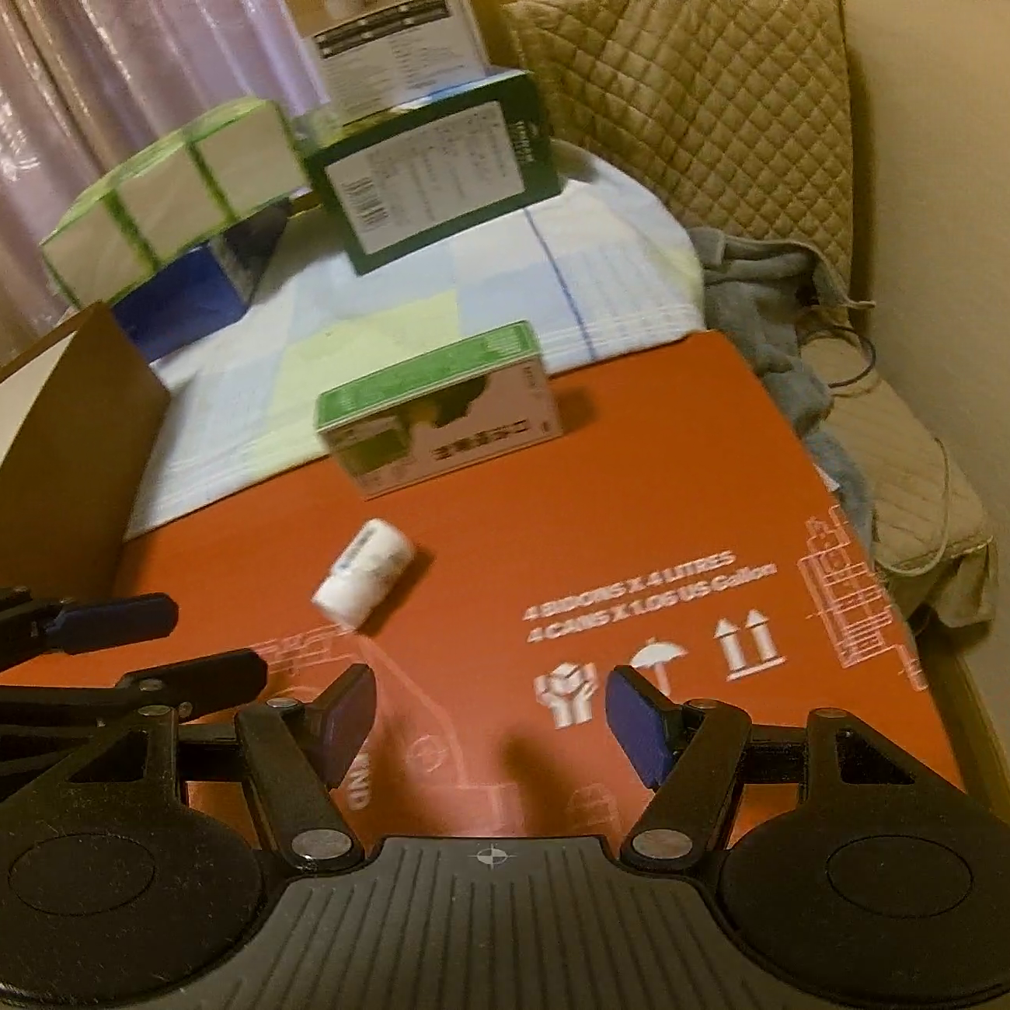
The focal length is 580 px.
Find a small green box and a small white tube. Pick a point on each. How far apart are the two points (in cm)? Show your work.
Small green box: pixel (468, 401), depth ≈ 27.3 cm
Small white tube: pixel (377, 555), depth ≈ 25.6 cm
Gap in the image plane ≈ 8.3 cm
Depth gap = 27.3 - 25.6 = 1.7 cm
Total distance = √(gap in the image plane² + depth gap²) = √(8.3² + 1.7²) = 8.5 cm
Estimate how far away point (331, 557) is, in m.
0.30
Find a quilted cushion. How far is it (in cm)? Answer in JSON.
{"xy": [719, 103], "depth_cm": 49.8}
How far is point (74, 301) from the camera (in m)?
0.40
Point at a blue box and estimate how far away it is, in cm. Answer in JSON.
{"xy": [205, 289], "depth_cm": 46.3}
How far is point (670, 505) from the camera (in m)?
0.26
